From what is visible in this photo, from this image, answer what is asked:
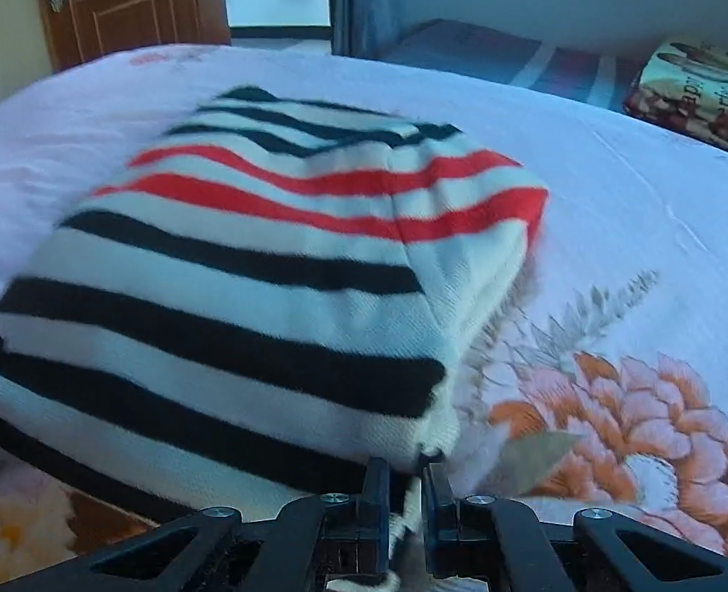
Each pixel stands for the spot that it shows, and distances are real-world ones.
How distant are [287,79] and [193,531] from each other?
438mm

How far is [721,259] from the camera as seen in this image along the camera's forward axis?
0.239 meters

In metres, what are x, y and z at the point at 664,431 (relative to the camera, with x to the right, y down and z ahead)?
(0.111, 0.048, 0.167)

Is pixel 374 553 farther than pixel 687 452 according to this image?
No

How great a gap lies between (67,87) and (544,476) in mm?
591

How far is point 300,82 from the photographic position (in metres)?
0.441

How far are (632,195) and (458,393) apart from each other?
0.623ft

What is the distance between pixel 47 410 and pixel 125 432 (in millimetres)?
35

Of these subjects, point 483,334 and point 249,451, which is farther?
point 483,334

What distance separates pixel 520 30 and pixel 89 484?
5.958 feet

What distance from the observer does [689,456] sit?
0.522 feet

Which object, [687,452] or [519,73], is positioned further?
[519,73]

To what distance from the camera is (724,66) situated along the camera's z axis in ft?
3.574

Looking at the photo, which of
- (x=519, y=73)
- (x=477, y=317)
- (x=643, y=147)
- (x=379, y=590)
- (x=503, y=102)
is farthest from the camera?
(x=519, y=73)

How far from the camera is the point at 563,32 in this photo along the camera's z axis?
150.2cm

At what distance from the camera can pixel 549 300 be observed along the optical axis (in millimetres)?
218

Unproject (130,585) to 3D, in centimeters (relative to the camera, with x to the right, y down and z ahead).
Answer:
(-3.4, 3.9, 6.0)

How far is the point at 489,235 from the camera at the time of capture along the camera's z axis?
0.219m

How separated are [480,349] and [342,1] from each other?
1.819 meters

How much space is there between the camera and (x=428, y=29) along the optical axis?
5.188ft

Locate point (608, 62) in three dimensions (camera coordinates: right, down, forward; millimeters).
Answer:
(734, -749, 1401)

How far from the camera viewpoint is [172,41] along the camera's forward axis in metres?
2.051

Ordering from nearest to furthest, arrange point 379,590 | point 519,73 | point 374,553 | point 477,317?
1. point 374,553
2. point 379,590
3. point 477,317
4. point 519,73
